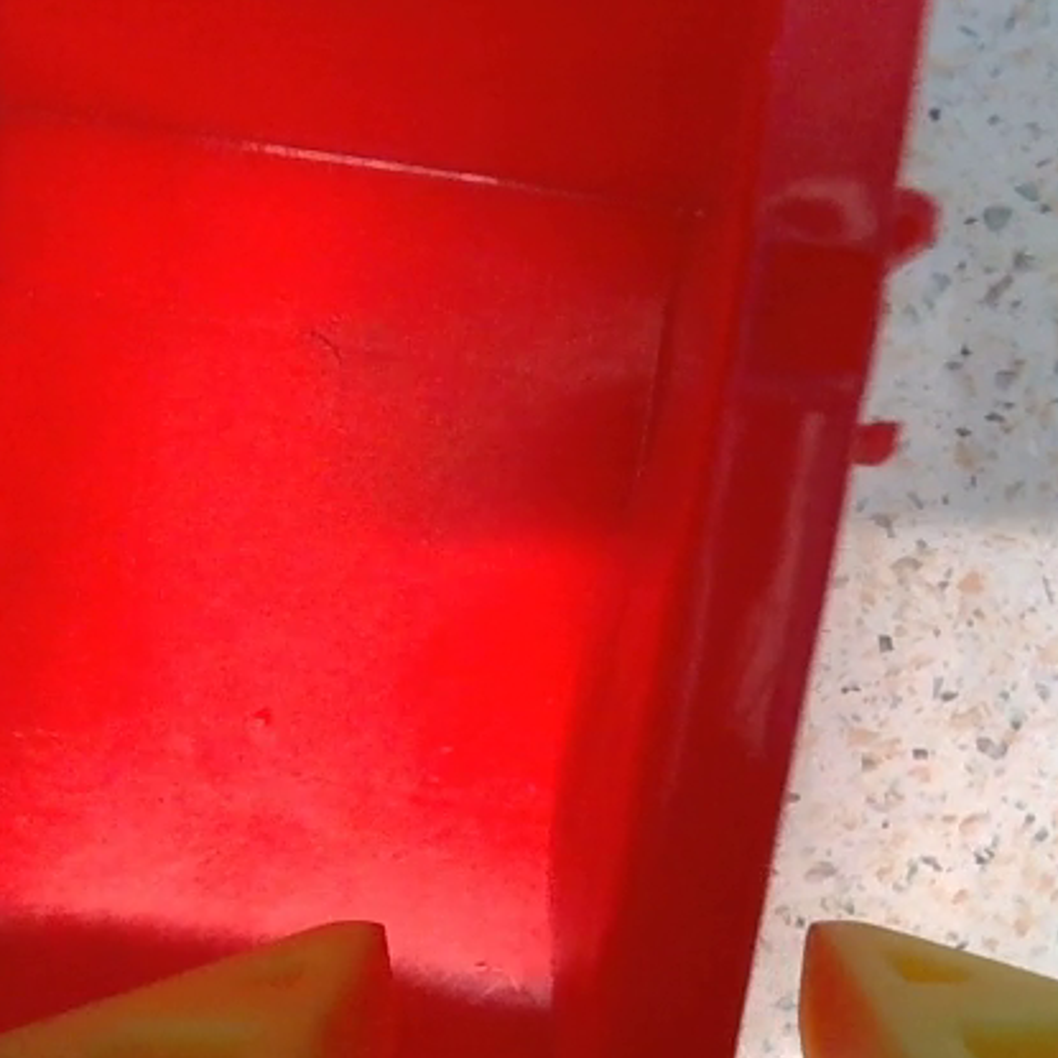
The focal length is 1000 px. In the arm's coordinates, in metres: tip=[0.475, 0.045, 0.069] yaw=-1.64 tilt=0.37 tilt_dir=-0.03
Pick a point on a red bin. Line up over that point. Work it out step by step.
Red bin: at (743, 488)
Spot straight below the gripper: (597, 817)
Offset right in the picture ~ 0.010 m
Offset up in the picture ~ 0.045 m
Picture right, in the arm's axes = (cos(yaw), sin(yaw)) = (cos(-1.64), sin(-1.64)) = (-0.069, -0.998)
Picture up, in the arm's axes = (-sin(yaw), cos(yaw)) = (0.998, -0.069)
Move = offset right * picture right + offset up * picture up = 0.010 * (-0.069, -0.998) + 0.045 * (0.998, -0.069) = (0.044, -0.013) m
Goal = tip + move = (0.475, 0.045) + (0.044, -0.013) = (0.519, 0.032) m
Distance to move = sqrt(0.044**2 + (-0.013)**2) = 0.046 m
Lined up already (within 0.02 m)? 0.046 >= 0.02, so no
